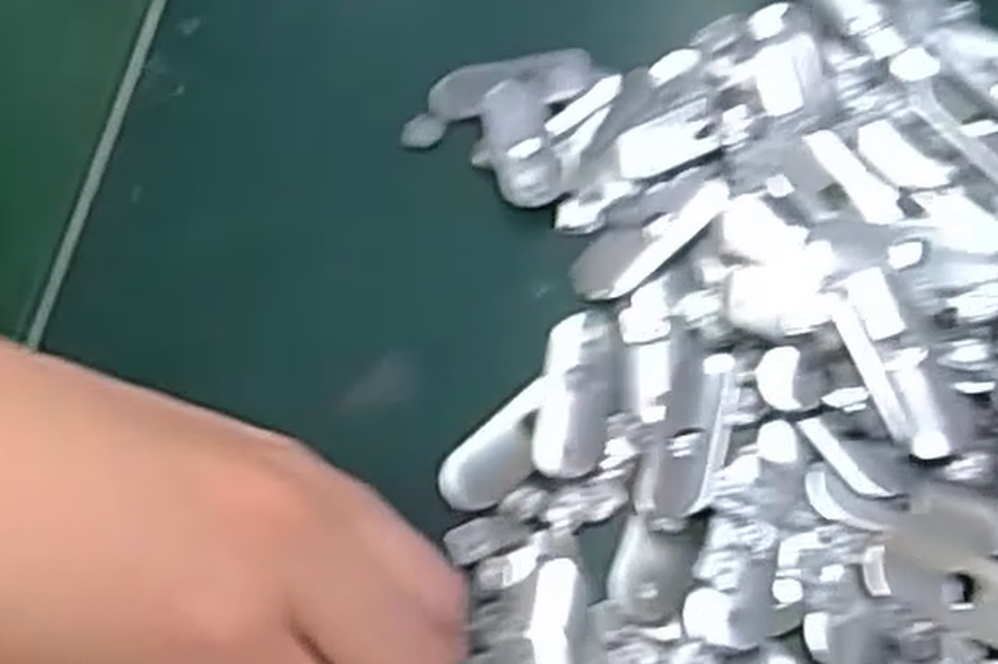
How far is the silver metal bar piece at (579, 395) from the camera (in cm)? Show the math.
Endpoints: (591, 309), (562, 481)
Physical span ≈ 4.7 cm
Span in the image = sqrt((591 - 562)^2 + (481 - 309)^2) = 174 px
Focal length ≈ 1190 px
Depth = focal length * physical span / span in the image = 1190 * 4.7 / 174 = 32.1 cm
